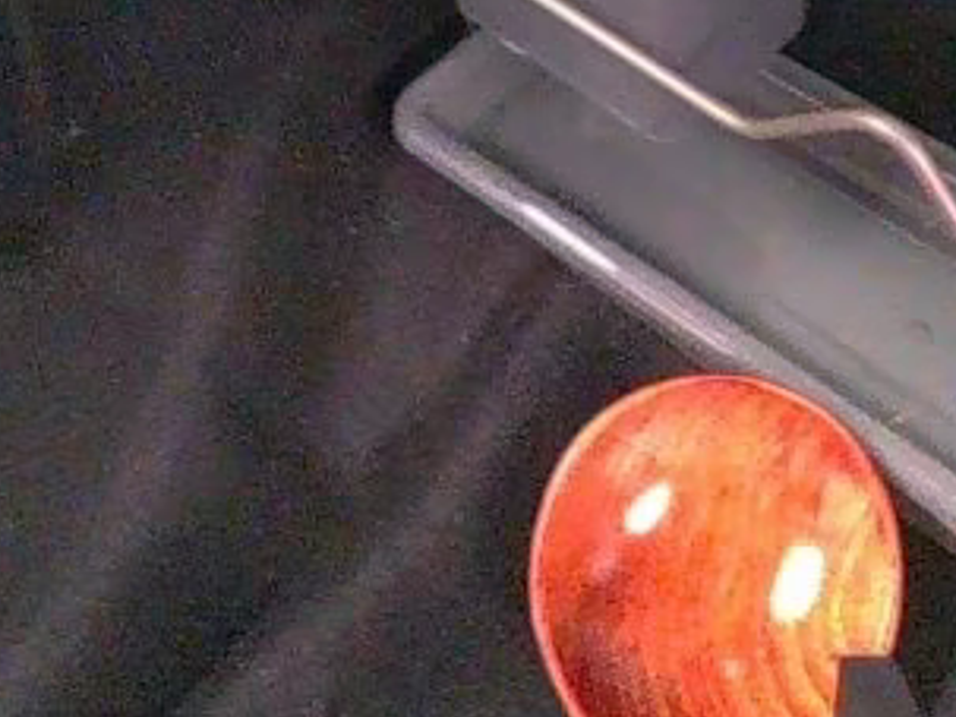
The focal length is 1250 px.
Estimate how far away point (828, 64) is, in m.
0.284
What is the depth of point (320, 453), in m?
0.247
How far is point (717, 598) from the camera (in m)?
0.208
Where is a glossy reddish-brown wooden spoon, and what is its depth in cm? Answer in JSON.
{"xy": [717, 557], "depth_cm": 20.9}
